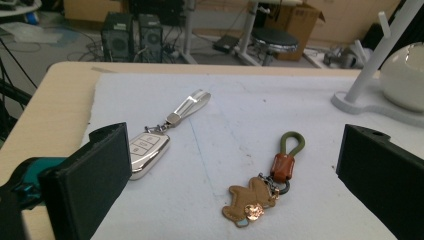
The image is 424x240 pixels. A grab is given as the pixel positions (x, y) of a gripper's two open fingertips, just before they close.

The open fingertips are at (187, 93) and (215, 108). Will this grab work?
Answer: Yes

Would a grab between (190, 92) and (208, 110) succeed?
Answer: Yes

